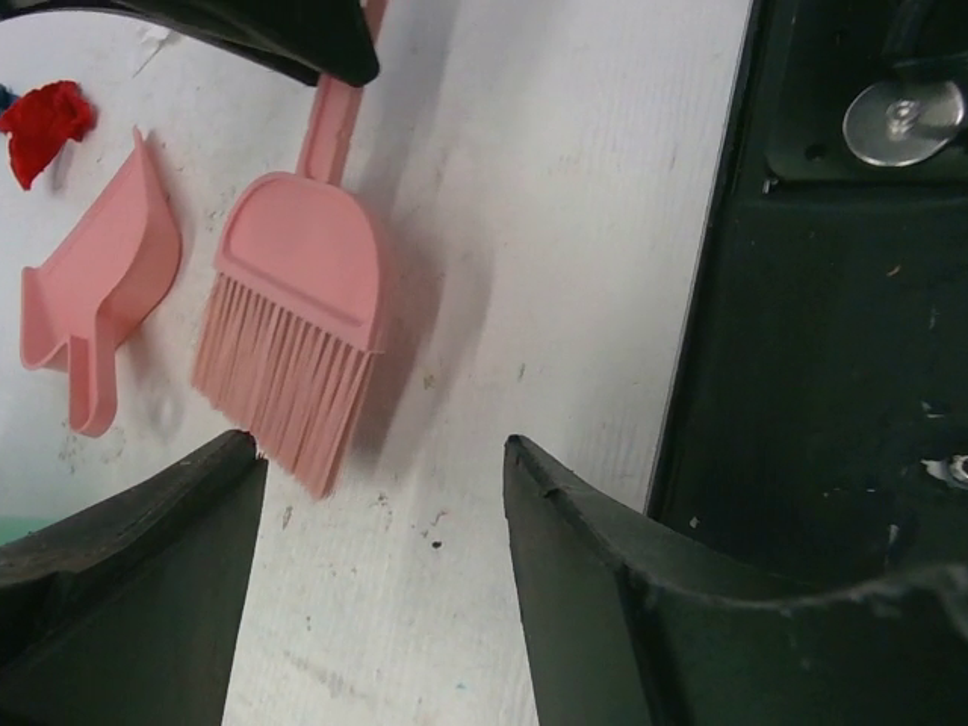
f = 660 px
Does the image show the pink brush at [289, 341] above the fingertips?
yes
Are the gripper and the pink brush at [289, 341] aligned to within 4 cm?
no
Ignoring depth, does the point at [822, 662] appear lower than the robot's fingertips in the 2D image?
yes
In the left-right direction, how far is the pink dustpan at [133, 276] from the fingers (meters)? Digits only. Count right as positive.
-0.146
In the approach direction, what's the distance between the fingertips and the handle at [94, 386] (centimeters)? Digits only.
12.3
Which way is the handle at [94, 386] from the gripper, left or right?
left
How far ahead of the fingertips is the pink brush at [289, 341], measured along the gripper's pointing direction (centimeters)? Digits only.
9.5
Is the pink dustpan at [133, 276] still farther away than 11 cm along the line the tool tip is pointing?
yes
